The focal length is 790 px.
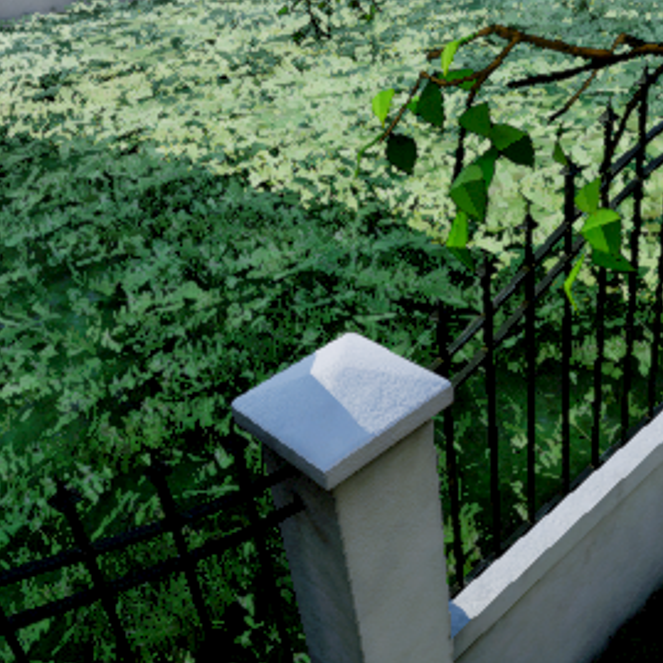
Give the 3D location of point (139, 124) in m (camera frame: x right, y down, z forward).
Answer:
(-3.17, -3.44, 12.73)

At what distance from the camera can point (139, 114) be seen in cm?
1316

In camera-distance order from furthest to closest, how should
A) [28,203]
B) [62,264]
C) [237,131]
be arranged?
[237,131] → [28,203] → [62,264]

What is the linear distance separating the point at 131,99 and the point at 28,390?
8833 mm

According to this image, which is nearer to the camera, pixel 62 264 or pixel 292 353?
pixel 292 353

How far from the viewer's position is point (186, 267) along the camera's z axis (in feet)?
27.5

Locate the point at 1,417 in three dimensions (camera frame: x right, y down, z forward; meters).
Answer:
(-2.74, 0.69, 6.50)

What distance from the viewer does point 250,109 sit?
13.0 m

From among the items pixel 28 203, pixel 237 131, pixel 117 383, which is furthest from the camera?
pixel 237 131

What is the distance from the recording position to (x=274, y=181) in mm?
10009

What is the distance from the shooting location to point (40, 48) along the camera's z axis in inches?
779

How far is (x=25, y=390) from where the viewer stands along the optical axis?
22.2 feet

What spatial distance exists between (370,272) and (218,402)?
2348 millimetres

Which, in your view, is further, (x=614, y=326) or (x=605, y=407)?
(x=614, y=326)

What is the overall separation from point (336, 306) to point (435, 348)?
1004mm

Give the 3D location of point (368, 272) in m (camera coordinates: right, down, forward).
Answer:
(0.34, -0.58, 7.46)

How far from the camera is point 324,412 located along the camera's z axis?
214cm

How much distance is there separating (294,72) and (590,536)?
40.4ft

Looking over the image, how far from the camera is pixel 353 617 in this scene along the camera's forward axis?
243cm

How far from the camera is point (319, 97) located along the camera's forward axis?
13.1 m

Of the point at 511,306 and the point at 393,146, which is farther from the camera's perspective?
the point at 511,306

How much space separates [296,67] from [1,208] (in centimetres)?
651

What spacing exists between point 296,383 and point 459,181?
2.85 ft
